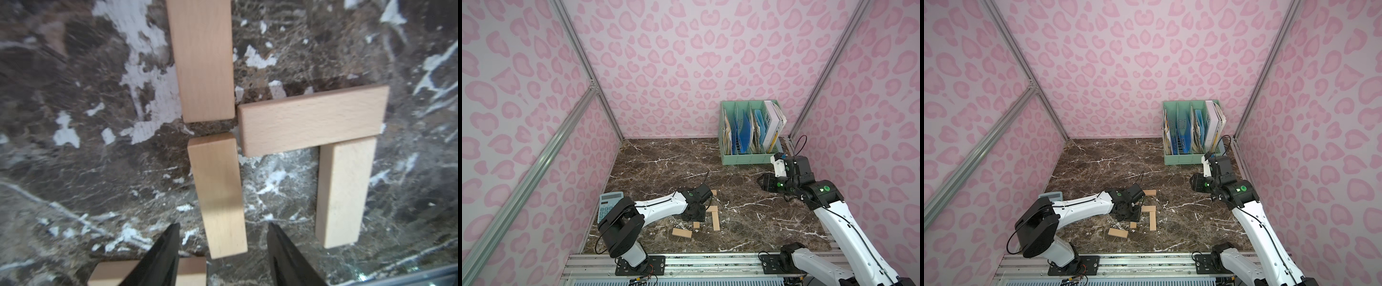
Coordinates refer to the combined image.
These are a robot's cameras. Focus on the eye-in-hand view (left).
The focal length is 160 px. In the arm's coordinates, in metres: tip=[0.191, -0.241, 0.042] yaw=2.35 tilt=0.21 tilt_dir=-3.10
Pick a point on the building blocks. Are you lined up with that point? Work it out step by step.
Building blocks: at (310, 121)
Spot straight below the gripper: (220, 214)
Error right in the image ≈ 0.053 m
Error up in the image ≈ 0.059 m
Image right, in the arm's axes = (cos(yaw), sin(yaw)) = (cos(2.35), sin(2.35)) = (-0.703, 0.711)
Image up, in the arm's axes = (-sin(yaw), cos(yaw)) = (-0.711, -0.703)
Move = error right · image right + error up · image up = 0.053 · (-0.703, 0.711) + 0.059 · (-0.711, -0.703) = (-0.079, -0.004) m
New position = tip + move = (0.191, -0.241) + (-0.079, -0.004) = (0.112, -0.245) m
Length of the move = √((-0.079)² + (-0.004)²) = 0.079 m
Lined up (within 0.02 m)? 0.079 ≥ 0.02, so no
